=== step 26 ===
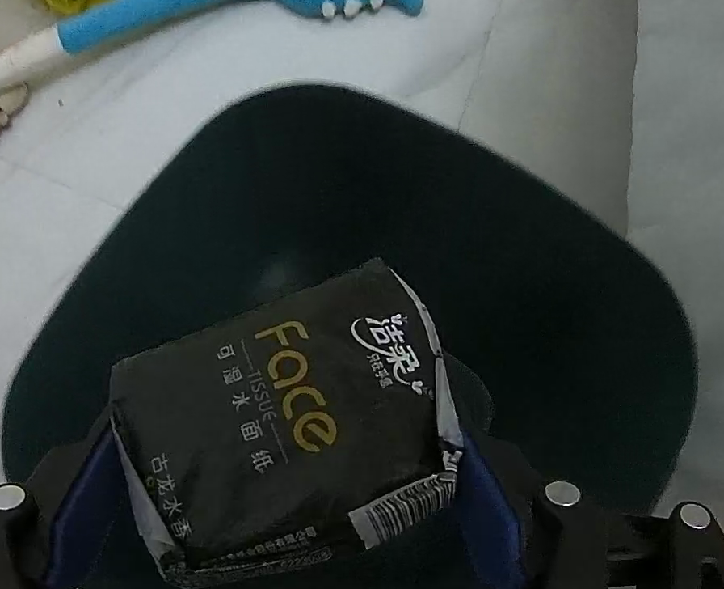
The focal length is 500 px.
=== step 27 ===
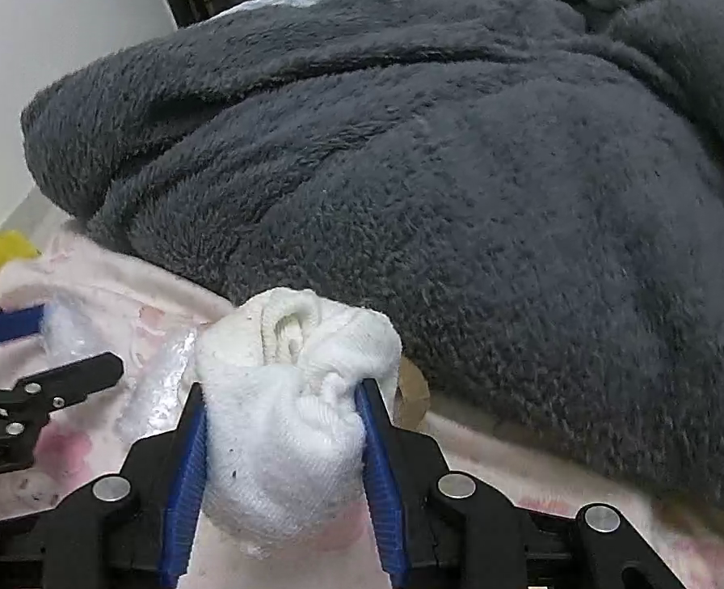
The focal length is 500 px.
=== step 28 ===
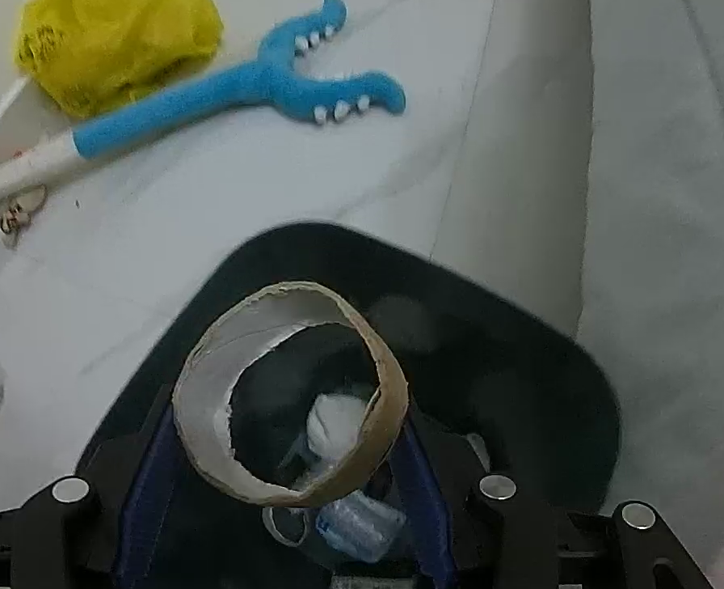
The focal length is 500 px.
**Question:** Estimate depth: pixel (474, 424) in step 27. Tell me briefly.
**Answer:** It's about 7.4 inches away.

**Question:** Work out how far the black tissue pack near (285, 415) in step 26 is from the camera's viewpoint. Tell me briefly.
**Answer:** Maybe 3.7 inches.

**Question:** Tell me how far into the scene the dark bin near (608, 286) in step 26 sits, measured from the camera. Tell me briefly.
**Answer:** Somewhere near 7.0 inches.

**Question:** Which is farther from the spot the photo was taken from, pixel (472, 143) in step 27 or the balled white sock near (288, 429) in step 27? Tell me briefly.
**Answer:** That's pixel (472, 143) in step 27.

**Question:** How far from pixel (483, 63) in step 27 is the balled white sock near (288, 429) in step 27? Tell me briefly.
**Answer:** ~8.4 inches

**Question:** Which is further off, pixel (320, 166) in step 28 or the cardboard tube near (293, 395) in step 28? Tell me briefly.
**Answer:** It's pixel (320, 166) in step 28.

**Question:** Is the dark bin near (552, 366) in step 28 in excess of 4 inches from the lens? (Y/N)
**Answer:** Y

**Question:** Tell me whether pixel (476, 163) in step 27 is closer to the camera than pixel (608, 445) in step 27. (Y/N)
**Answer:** N

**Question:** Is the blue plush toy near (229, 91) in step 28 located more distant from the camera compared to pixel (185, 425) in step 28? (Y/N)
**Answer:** Y

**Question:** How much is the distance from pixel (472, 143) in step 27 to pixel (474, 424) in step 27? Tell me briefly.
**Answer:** It's about 4.4 inches.

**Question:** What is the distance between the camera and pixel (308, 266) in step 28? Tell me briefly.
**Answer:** Approximately 10.6 inches.

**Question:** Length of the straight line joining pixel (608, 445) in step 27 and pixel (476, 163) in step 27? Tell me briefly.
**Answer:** It comes to 4.5 inches.

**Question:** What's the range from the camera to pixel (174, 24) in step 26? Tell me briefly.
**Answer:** The depth is 22.2 inches.

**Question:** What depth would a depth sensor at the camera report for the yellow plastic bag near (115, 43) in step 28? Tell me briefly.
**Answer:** 23.5 inches, roughly.

